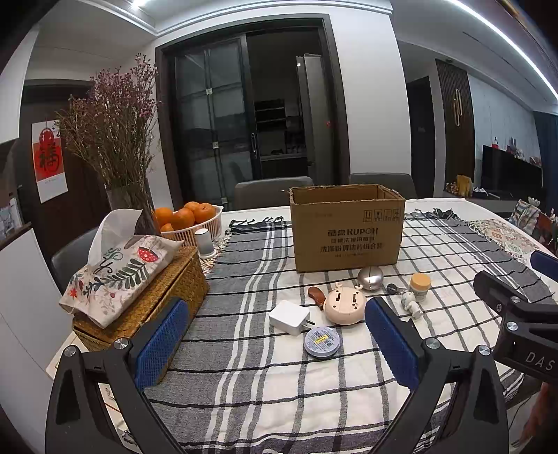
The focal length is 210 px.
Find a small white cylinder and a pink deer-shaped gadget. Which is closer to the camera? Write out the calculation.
Small white cylinder: pixel (205, 242), depth ≈ 54.3 cm
Pink deer-shaped gadget: pixel (345, 303), depth ≈ 30.4 cm
Comparison: 30.4 < 54.3
Closer: pink deer-shaped gadget
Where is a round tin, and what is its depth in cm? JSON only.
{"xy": [321, 342], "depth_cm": 26.1}
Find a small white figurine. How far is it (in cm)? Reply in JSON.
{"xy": [410, 304], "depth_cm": 28.7}
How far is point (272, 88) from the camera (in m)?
3.038
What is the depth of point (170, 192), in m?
1.744
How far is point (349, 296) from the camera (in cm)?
31.4
